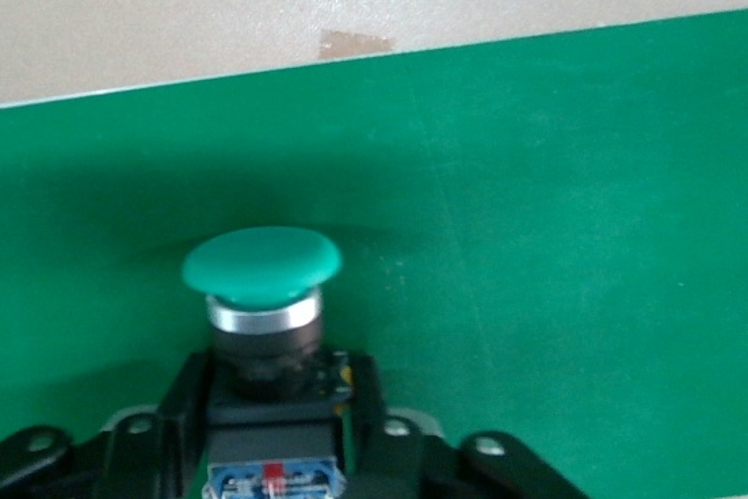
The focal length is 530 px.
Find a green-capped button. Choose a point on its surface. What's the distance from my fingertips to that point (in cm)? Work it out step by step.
Where the fingertips would meet: at (283, 385), depth ≈ 16.4 cm
Green-capped button: at (262, 267), depth ≈ 13.2 cm
Ahead = object depth − fingertip depth = 13.2 − 16.4 = -3.2 cm
Right of the fingertips ≈ -0.3 cm
Down from the fingertips ≈ -4.1 cm
Distance = √(ahead² + right² + down²) = √((-3.2)² + (-0.3)² + (-4.1)²) = 5.2 cm
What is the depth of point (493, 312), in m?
0.153
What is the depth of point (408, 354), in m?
0.155
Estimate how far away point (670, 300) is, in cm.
15.3
